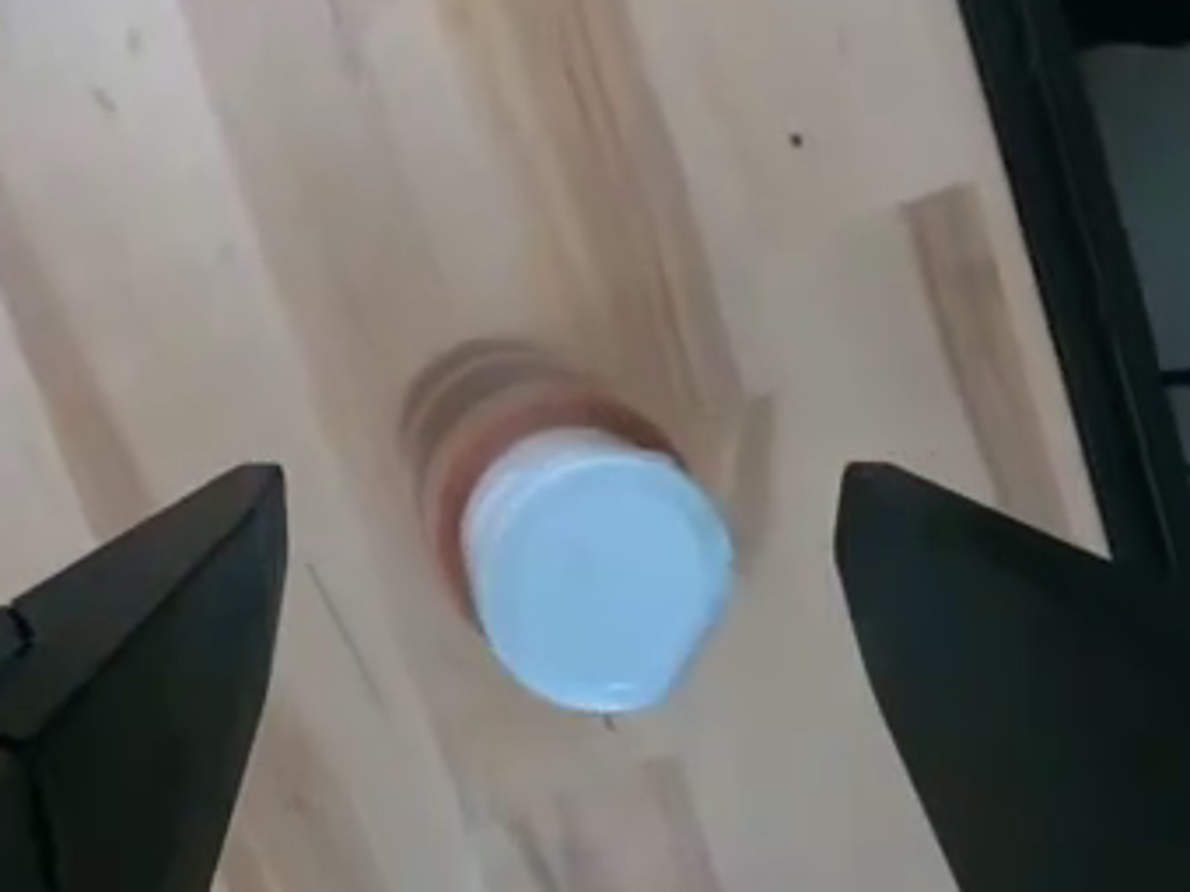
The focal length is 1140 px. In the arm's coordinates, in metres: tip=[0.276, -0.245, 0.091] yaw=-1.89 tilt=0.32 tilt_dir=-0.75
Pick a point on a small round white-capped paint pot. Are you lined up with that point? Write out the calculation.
Small round white-capped paint pot: pixel (572, 564)
Where the gripper would land: (562, 494)
Offset right in the image: about 0.001 m
Offset up in the image: about -0.007 m
Image right, in the arm's axes = (cos(yaw), sin(yaw)) = (cos(-1.89), sin(-1.89)) = (-0.314, -0.949)
Image up, in the arm's axes = (-sin(yaw), cos(yaw)) = (0.949, -0.314)
Move = offset right * image right + offset up * image up = 0.001 * (-0.314, -0.949) + (-0.007) * (0.949, -0.314) = (-0.007, 0.001) m
New position = tip + move = (0.276, -0.245) + (-0.007, 0.001) = (0.269, -0.244) m
Distance to move = sqrt((-0.007)^2 + 0.001^2) = 0.007 m
Lined up (within 0.02 m)? 0.007 < 0.02, so yes
